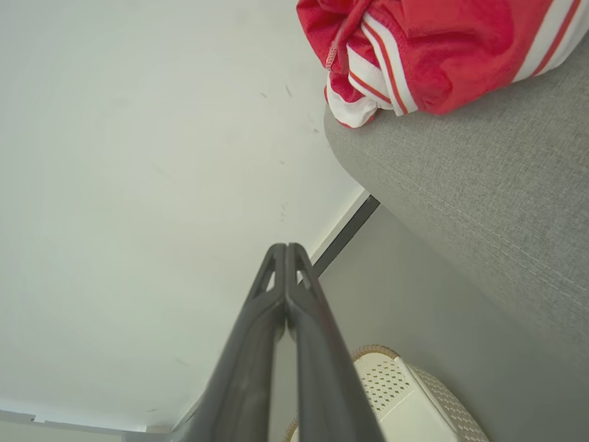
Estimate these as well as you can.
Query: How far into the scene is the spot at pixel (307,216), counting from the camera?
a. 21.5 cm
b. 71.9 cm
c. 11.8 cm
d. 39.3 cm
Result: b
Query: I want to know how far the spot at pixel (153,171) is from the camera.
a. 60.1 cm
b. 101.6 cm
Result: a
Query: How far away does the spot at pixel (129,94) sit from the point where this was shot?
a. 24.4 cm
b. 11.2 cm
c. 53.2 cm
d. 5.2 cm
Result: c
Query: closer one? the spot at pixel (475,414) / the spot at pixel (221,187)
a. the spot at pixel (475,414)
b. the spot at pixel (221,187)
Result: a
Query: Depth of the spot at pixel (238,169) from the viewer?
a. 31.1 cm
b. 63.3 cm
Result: b
